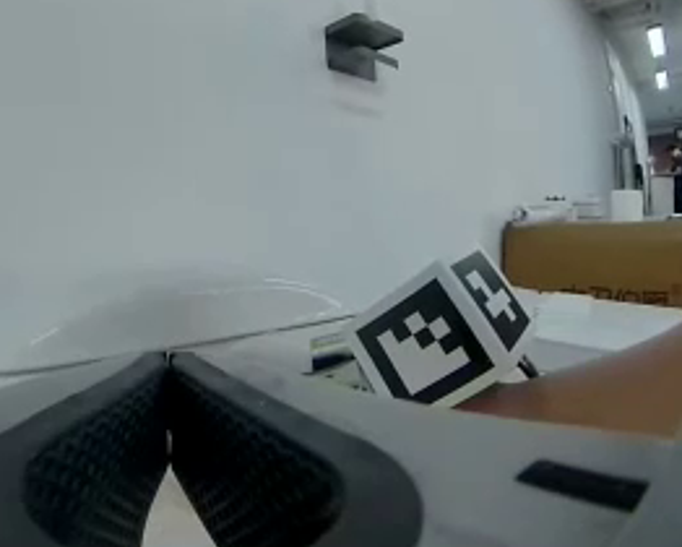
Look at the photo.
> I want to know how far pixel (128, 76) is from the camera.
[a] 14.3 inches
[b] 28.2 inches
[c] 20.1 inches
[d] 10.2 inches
[c]
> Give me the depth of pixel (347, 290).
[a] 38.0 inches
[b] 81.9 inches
[a]
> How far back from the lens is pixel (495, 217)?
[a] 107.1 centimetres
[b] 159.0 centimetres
[b]
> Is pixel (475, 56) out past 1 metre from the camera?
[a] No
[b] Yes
[b]
